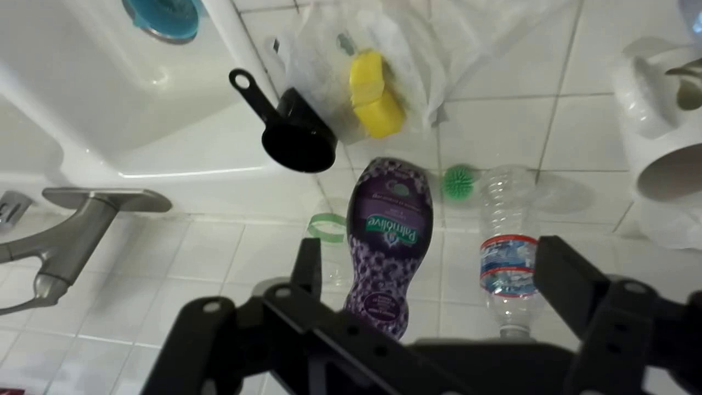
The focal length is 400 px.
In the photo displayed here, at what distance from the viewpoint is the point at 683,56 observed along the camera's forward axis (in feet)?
0.974

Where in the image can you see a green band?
(327,228)

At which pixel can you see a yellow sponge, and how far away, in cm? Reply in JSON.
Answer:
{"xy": [379, 96], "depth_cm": 36.7}

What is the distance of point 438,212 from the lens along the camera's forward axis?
0.571 m

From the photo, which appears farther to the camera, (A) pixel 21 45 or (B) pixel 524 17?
(A) pixel 21 45

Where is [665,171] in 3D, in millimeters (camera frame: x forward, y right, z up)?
(310, 240, 22)

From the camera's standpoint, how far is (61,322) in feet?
2.165

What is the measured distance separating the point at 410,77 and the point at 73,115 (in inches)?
22.19

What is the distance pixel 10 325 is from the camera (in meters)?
0.677

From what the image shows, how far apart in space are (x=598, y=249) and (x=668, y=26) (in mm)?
316

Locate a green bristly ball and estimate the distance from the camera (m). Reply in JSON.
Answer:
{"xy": [458, 181], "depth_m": 0.463}

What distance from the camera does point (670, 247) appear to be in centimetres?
49.4

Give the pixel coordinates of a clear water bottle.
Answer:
(507, 263)

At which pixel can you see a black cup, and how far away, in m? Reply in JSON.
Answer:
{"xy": [298, 147], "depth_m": 0.418}

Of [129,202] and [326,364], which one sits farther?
[129,202]

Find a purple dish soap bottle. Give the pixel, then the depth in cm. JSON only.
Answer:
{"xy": [391, 219], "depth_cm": 44.2}

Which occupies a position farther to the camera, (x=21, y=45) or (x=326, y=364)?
(x=21, y=45)

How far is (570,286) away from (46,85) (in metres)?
0.726

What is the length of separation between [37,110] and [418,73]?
0.576m

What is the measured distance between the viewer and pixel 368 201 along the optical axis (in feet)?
1.480

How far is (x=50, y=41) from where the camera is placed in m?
0.603

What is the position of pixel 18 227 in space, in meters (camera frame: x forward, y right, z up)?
(0.811, -0.676, -0.055)

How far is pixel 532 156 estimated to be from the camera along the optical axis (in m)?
0.440
